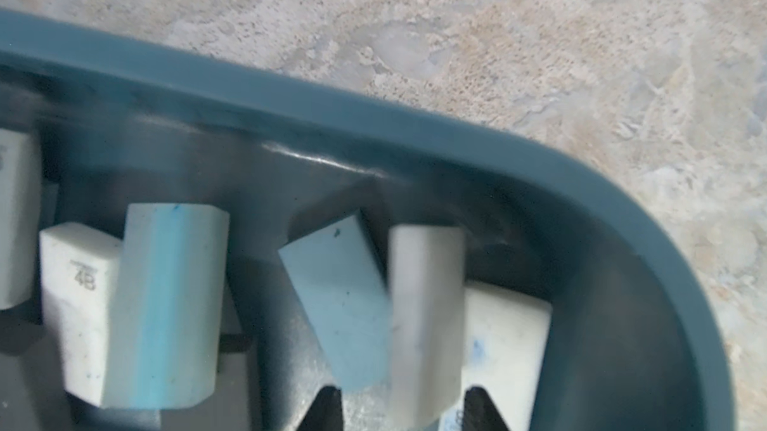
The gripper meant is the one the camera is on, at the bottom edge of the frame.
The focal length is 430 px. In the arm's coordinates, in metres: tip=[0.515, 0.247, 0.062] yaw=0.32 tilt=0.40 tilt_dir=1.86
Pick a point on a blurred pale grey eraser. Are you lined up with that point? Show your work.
Blurred pale grey eraser: pixel (425, 315)
Where the gripper would land: (408, 390)
Error right in the image ≈ 0.003 m
Error up in the image ≈ 0.016 m
Image right, in the arm's axes = (cos(yaw), sin(yaw)) = (cos(0.32), sin(0.32)) = (0.949, 0.315)
Image up, in the arm's axes = (-sin(yaw), cos(yaw)) = (-0.315, 0.949)
Move = error right × image right + error up × image up = 0.003 × (0.949, 0.315) + 0.016 × (-0.315, 0.949) = (-0.002, 0.016) m
Target = tip + move = (0.515, 0.247) + (-0.002, 0.016) = (0.513, 0.263) m
Distance to move = √((-0.002)² + 0.016²) = 0.016 m
Lined up (within 0.02 m)? 0.016 < 0.02, so yes
